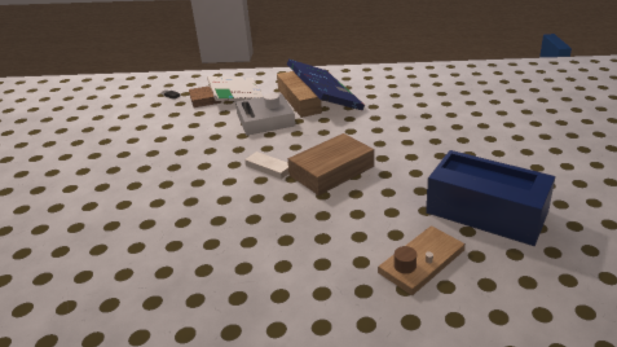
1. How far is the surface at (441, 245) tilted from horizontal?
0 degrees.
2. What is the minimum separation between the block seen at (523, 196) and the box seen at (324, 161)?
10.1 cm.
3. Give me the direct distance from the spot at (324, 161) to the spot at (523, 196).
25.0 cm.
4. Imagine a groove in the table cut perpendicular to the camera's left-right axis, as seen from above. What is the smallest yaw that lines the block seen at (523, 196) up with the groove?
54 degrees.
